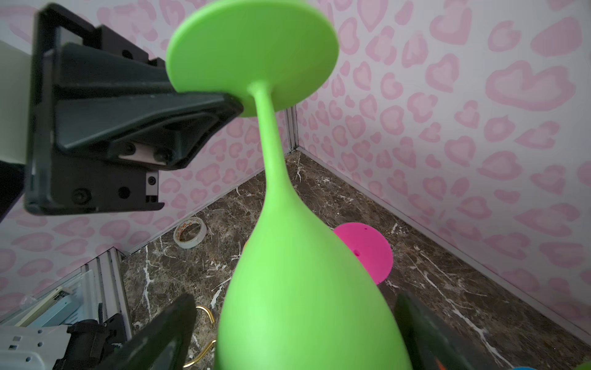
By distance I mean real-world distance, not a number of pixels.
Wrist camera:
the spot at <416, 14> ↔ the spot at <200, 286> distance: 74 centimetres.
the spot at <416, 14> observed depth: 39 centimetres.
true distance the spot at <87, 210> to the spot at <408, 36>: 55 centimetres.
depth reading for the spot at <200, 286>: 54 centimetres.
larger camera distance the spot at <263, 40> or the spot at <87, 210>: The spot at <87, 210>.
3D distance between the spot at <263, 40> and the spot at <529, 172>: 53 centimetres.
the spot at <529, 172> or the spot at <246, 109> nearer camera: The spot at <246, 109>.
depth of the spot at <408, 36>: 42 centimetres.
